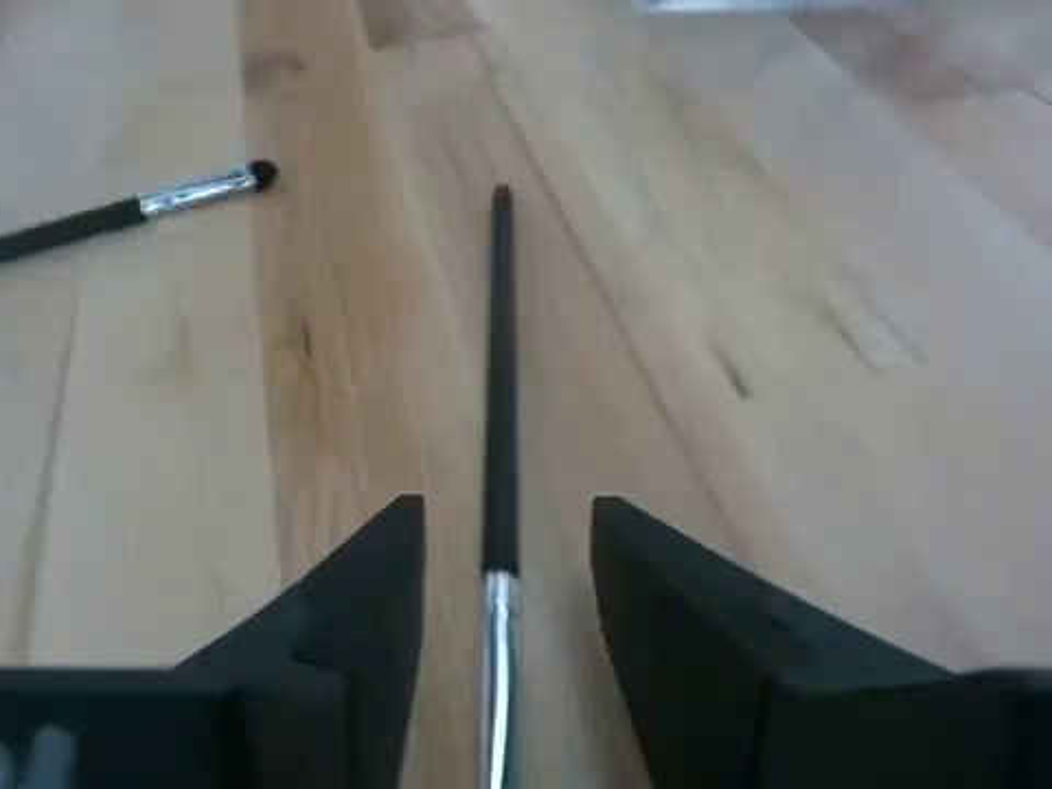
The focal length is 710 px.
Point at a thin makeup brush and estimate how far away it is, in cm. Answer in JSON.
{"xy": [246, 178], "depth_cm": 19.5}
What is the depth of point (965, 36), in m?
0.21
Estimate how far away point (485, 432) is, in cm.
14.0
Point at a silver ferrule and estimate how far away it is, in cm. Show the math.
Position in the image: (202, 193)
Opposite edges: (140, 209), (252, 177)
Size in pixels = sqrt((252 - 140)^2 + (209 - 177)^2) = 116 px
Physical size ≈ 3.1 cm
Distance = focal length * physical size / size in pixels = 710 * 3.1 / 116 = 19.0 cm
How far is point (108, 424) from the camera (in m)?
0.15
